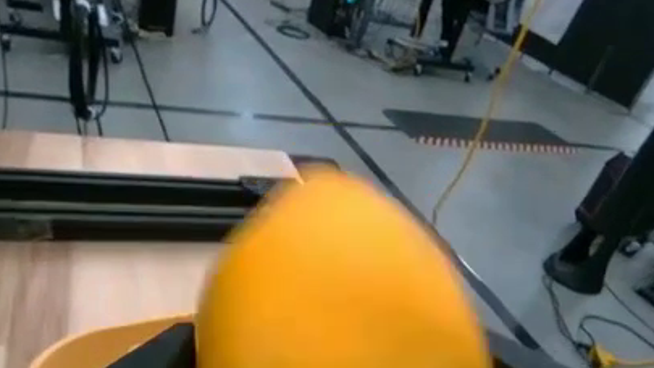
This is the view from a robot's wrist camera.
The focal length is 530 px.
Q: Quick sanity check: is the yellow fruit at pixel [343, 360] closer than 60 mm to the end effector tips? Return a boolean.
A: True
